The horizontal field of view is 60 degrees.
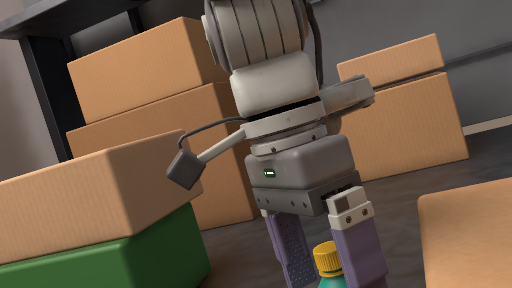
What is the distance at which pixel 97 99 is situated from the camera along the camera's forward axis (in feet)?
3.972

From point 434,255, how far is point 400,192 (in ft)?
2.285

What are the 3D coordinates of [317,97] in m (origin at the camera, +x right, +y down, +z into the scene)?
(0.051, -0.039, 0.369)

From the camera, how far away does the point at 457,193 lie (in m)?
0.418

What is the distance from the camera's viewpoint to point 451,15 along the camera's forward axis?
1.508 meters

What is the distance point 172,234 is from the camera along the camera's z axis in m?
0.728

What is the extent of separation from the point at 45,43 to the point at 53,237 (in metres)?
1.398

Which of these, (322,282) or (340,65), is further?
(340,65)

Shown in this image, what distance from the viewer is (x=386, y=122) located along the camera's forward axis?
111.9 cm

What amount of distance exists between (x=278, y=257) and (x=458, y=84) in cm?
134.7

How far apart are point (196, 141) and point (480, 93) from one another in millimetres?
1014

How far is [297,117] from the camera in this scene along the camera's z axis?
329mm

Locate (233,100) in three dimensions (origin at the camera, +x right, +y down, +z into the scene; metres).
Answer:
(-0.060, -0.116, 1.183)

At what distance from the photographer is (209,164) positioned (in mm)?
1125

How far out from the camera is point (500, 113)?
1.509 m

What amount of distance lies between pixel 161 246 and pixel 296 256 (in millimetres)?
340

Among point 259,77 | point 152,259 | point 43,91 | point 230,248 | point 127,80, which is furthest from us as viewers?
point 43,91

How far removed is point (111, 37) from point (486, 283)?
192.7 centimetres

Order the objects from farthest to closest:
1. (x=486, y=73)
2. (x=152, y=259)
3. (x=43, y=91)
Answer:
(x=43, y=91) > (x=486, y=73) > (x=152, y=259)

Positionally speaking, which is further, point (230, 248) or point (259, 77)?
point (230, 248)

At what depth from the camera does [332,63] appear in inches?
65.22

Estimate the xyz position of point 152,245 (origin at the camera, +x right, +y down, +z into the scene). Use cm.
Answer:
(-15.7, 15.4, 67.2)

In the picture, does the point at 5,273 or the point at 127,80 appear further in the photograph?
the point at 127,80
